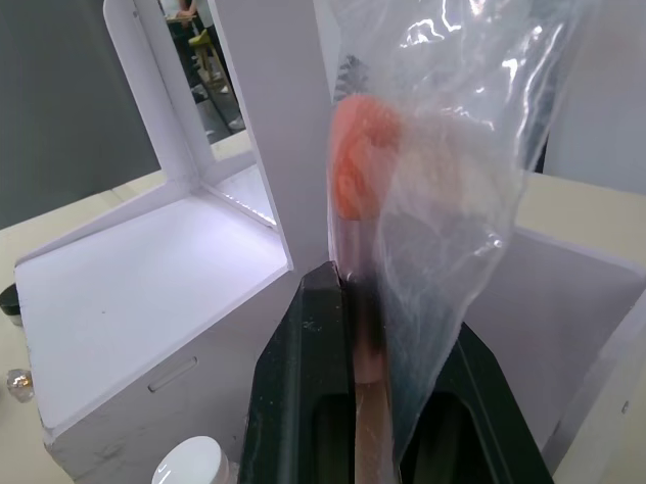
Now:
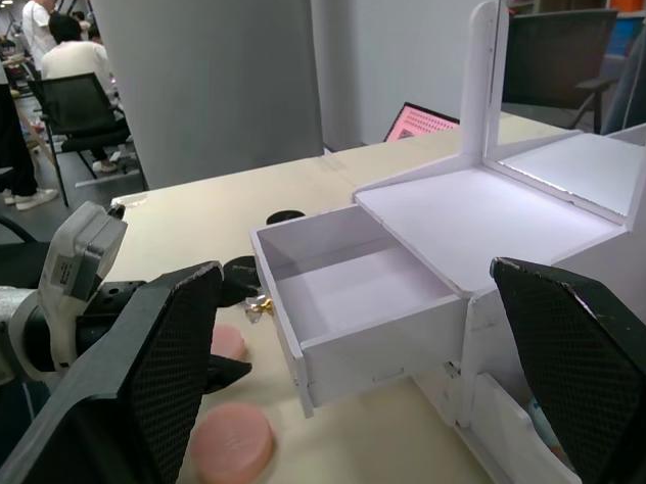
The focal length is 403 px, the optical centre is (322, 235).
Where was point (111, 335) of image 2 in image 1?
on the gripper
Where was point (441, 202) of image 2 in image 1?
[119, 259]
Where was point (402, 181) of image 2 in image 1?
[91, 233]
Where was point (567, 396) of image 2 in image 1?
on the gripper
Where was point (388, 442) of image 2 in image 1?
out of view
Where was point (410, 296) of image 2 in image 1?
hidden
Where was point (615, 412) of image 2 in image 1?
on the gripper
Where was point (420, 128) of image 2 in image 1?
hidden
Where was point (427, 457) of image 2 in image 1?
out of view
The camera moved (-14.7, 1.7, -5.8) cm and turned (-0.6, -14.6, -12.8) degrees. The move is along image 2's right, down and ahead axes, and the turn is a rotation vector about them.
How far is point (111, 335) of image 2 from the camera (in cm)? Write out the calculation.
In image 1: it moves with the camera, so can't triangulate
Estimated depth ≈ 6.5 cm
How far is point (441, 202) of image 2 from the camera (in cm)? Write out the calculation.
In image 1: (119, 259)
Lens distortion: small
Without the rotation = (119, 259) rotated by (0.6, 14.6, 12.8) degrees = (235, 222)
Parallax in x = 235 - 441 = -206 px
Pixels from centre = 235 - 322 = -87 px
Depth = (focal length × move right - pixels from centre × move ahead) / parallax = (403 × (-14.7) - (-87) × (-5.8)) / (-206) = (-5924.1 - 504.6) / (-206) = -6428.7 / (-206) = 31.2 cm
